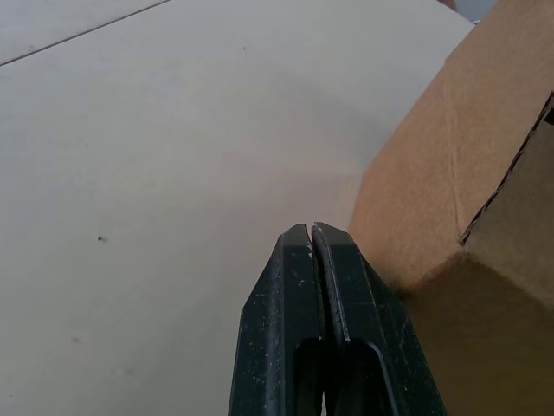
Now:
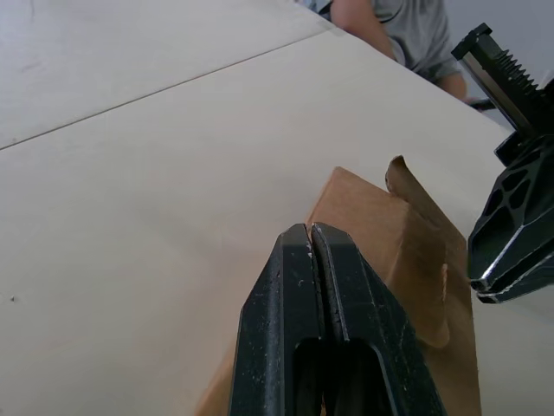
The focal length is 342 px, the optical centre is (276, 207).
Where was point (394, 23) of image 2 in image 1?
out of view
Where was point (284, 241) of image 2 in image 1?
on the gripper
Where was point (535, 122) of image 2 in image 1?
out of view
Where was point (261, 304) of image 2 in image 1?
on the gripper
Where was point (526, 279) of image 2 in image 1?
moved
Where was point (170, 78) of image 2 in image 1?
out of view
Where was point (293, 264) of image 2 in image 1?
on the gripper
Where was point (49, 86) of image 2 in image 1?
out of view
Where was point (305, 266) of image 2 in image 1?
on the gripper
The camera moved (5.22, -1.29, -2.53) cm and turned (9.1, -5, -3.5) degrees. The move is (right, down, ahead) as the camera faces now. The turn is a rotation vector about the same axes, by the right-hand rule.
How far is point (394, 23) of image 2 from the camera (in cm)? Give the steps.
In image 1: out of view, so can't triangulate
Estimated depth ≈ 90.2 cm
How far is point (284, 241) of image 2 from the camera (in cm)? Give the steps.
In image 1: it moves with the camera, so can't triangulate
Estimated depth ≈ 7.9 cm
